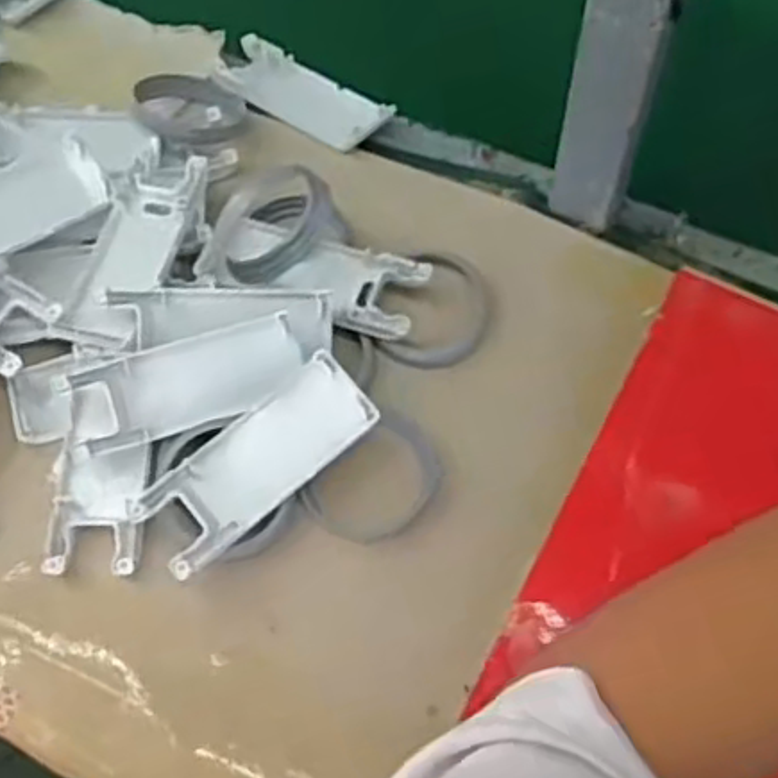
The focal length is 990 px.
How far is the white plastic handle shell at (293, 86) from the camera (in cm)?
54.0
